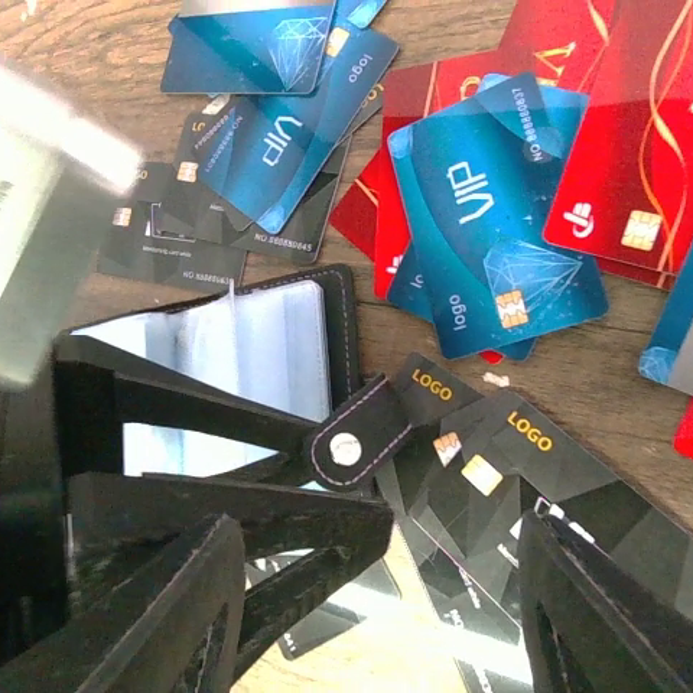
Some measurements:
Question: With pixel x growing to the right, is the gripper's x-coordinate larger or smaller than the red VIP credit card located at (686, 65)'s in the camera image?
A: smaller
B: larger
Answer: A

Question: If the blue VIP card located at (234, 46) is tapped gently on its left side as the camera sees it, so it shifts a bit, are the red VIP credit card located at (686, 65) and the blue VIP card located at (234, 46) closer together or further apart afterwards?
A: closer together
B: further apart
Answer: A

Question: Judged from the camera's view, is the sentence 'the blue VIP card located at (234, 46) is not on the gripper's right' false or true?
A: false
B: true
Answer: B

